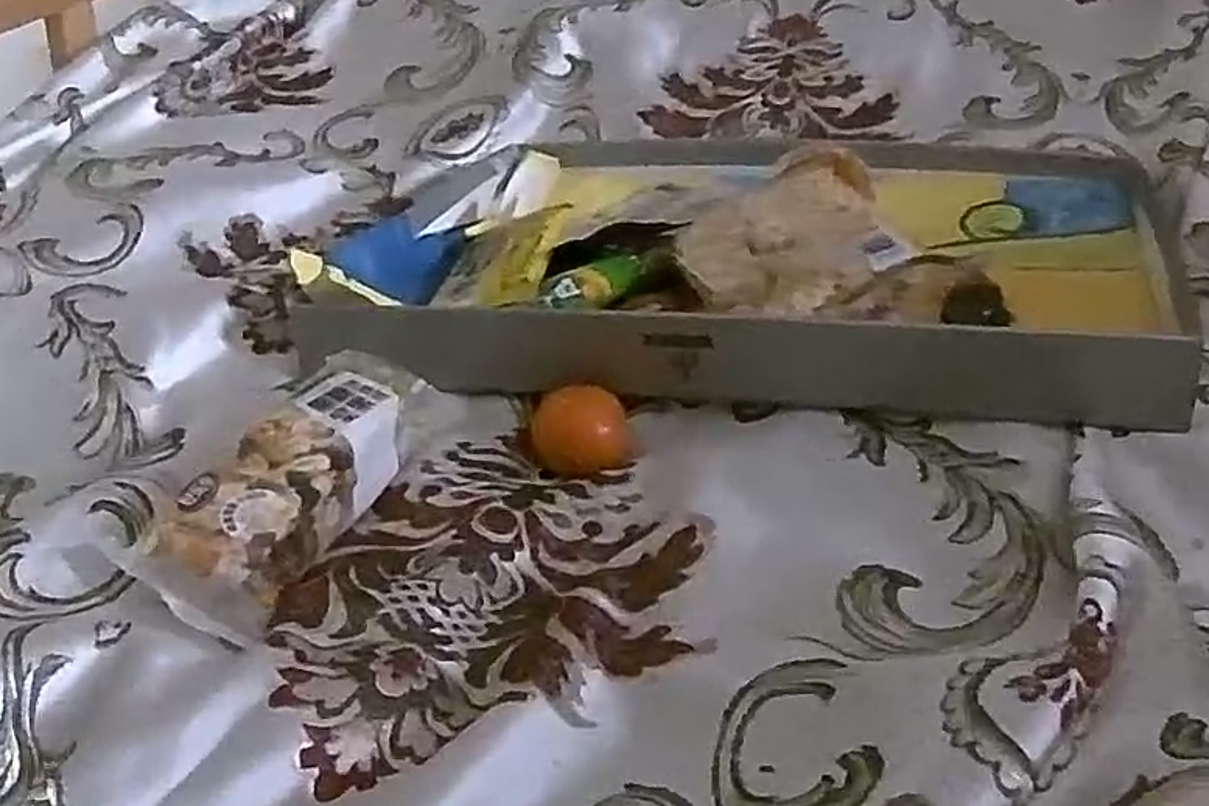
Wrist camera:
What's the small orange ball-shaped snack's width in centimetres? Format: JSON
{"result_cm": 3.9}

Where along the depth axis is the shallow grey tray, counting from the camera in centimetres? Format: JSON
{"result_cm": 41.3}

